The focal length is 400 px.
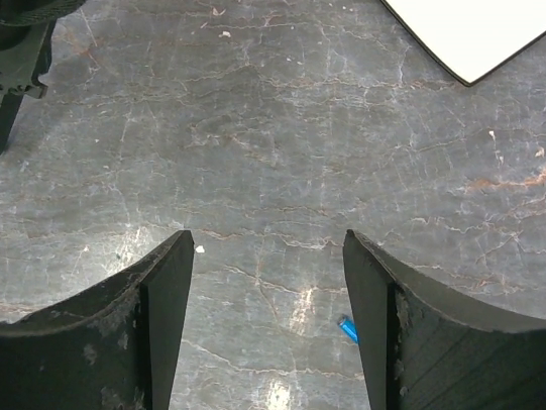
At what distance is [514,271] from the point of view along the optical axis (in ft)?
1.145

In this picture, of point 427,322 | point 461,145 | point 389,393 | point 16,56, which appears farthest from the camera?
point 461,145

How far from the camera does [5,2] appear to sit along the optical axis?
20.0 cm

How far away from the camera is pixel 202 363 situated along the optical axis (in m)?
0.331

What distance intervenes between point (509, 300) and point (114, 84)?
1.326 feet

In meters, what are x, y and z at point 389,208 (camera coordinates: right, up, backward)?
(0.103, -0.003, -0.353)

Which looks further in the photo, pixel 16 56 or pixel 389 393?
pixel 16 56

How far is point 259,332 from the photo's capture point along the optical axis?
0.336 m

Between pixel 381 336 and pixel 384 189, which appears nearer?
pixel 381 336

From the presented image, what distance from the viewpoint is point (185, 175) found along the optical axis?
1.151 ft

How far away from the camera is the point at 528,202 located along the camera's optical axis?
357 mm

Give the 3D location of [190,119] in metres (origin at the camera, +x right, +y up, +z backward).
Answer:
(-0.076, 0.078, -0.357)

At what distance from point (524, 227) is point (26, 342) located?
39.9 cm

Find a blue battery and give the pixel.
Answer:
(348, 330)

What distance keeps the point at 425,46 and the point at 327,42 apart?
90 mm

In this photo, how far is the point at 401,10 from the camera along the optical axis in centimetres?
36.4

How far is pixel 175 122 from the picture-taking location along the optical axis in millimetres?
357

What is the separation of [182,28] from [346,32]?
6.19 inches
